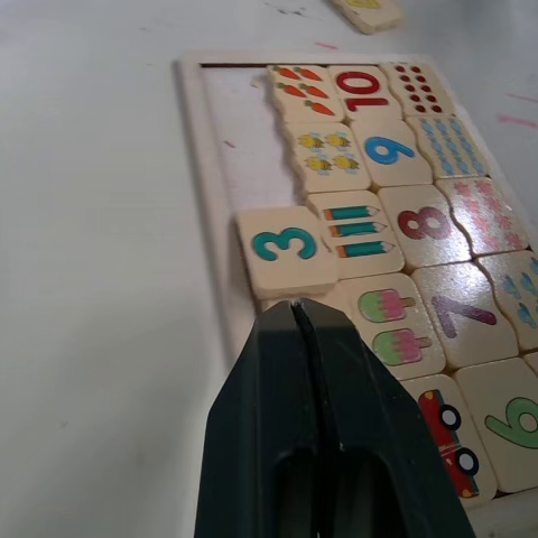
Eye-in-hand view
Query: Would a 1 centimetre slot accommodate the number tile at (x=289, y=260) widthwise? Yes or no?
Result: No.
